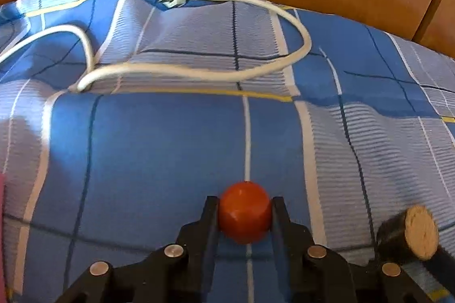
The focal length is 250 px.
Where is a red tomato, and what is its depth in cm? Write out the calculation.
Pixel: (244, 204)
Endpoints: (218, 212), (271, 212)
Size in the image = 271 - 218 = 53 px
Real size ≈ 2.4 cm
Depth = focal length · real size / size in the image = 250 · 2.4 / 53 = 11.3 cm
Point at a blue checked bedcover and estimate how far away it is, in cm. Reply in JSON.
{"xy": [376, 126], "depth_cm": 17.0}
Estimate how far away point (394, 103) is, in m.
0.195
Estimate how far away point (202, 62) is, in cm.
18.4
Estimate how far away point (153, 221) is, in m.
0.117
